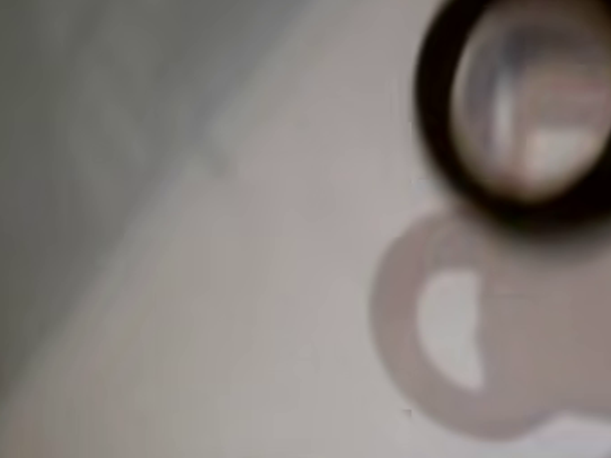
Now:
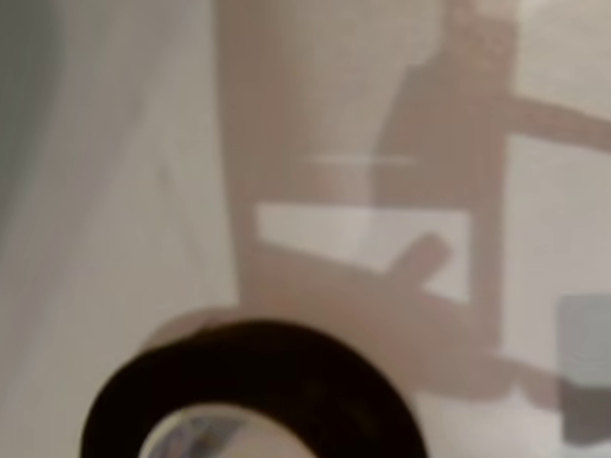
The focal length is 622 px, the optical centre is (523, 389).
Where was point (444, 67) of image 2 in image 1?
out of view
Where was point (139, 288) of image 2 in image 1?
out of view
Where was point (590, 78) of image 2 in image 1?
out of view
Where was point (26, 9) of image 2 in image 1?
out of view
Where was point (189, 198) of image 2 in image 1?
out of view
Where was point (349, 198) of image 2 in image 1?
out of view
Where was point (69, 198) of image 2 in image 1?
out of view
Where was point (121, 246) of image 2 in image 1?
out of view
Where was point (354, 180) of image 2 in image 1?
out of view
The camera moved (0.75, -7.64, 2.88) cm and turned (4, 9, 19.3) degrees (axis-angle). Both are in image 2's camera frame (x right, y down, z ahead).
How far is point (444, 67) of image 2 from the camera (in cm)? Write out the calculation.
Match in image 1: out of view, so can't triangulate
Depth by eye ≈ 10.6 cm
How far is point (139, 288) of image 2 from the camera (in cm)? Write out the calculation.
Match in image 1: out of view, so can't triangulate
Depth by eye ≈ 13.3 cm
